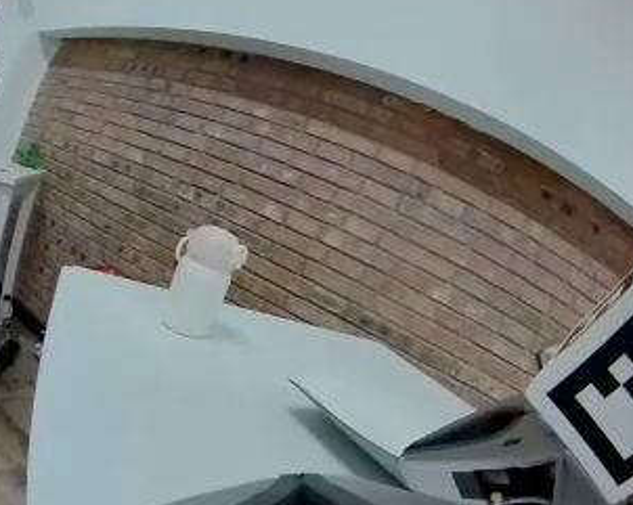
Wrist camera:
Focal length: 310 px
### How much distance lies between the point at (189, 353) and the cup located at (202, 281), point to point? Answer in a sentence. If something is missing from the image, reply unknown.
A string stretched from the point at (189, 353) to the cup located at (202, 281) would measure 8.5 centimetres.

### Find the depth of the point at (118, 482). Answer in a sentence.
The camera sees the point at (118, 482) at a depth of 13.4 centimetres.

